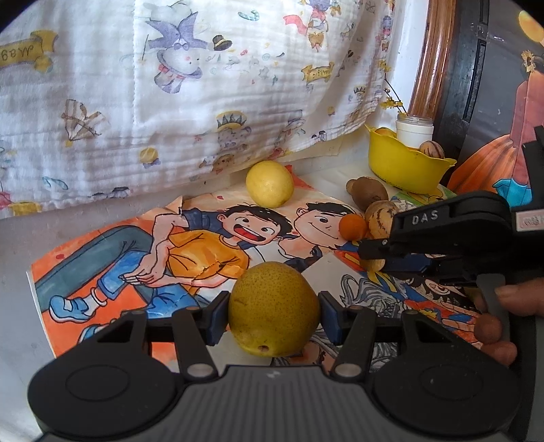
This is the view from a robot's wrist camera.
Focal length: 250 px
Question: So is the speckled yellow-green pear at 273,311 further from the camera than 2 inches, would you say?
Options: Yes | No
Answer: Yes

Question: Estimate the camera's range to the white cloth at 135,101.
Options: 14.7 inches | 5.5 inches | 9.0 inches
Answer: 5.5 inches

Question: how far is the white cloth at 135,101 from the spot at pixel 472,293 in real life
Options: 24.9 inches | 14.7 inches | 8.7 inches | 5.1 inches
Answer: 14.7 inches

